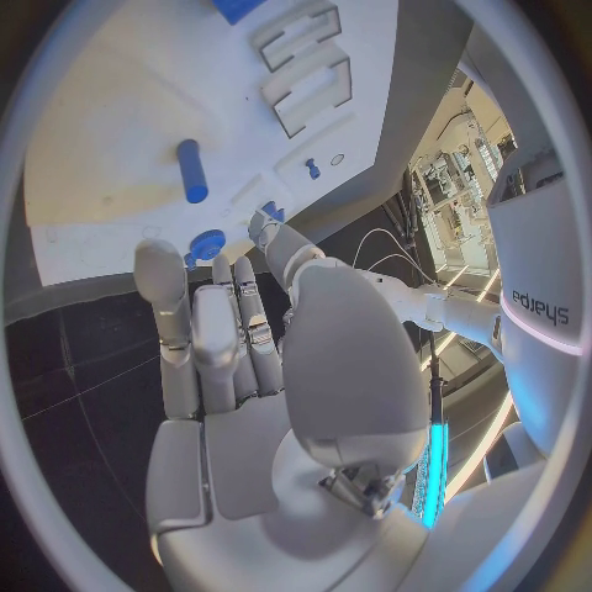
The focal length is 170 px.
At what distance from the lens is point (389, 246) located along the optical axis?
2.192 feet

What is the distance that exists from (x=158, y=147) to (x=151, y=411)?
80.8 cm

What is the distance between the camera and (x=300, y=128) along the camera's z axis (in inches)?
4.79

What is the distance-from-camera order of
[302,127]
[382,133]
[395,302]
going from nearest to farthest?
[302,127] → [382,133] → [395,302]

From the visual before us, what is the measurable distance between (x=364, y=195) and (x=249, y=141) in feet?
1.367

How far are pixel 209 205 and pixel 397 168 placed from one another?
454mm

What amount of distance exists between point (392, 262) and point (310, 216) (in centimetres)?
49.6

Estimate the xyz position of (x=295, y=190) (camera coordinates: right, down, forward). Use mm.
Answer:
(9, -135, 249)

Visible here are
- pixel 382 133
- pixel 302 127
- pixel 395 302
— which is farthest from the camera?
pixel 395 302

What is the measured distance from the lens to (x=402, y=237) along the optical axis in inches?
25.18

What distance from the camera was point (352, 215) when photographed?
584 mm

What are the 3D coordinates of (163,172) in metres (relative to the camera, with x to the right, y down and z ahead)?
(-0.111, -0.087, 0.107)

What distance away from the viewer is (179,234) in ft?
0.647

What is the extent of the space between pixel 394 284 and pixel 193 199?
0.401 m

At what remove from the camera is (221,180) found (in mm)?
160

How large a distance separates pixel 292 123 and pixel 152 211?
0.513ft

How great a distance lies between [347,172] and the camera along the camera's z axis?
0.264 meters

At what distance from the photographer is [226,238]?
286mm

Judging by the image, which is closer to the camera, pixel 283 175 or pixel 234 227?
pixel 283 175

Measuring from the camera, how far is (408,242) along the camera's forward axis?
622 millimetres

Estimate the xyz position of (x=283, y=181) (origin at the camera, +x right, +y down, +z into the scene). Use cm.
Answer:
(-1.0, -12.7, 21.4)

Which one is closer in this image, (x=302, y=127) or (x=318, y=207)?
(x=302, y=127)

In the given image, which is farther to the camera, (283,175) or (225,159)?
(283,175)
